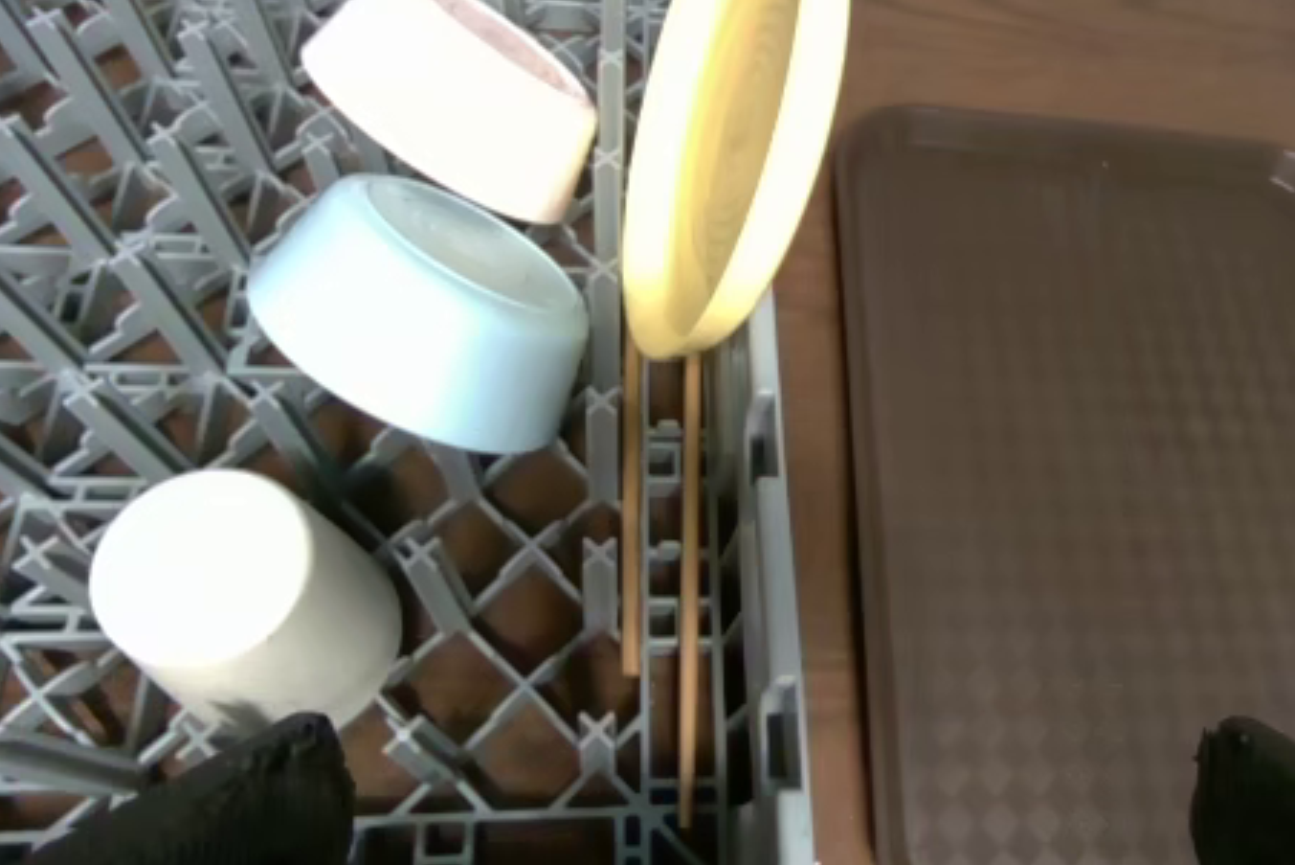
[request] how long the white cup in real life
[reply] approximately 0.100 meters
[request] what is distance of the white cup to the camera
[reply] approximately 0.255 meters
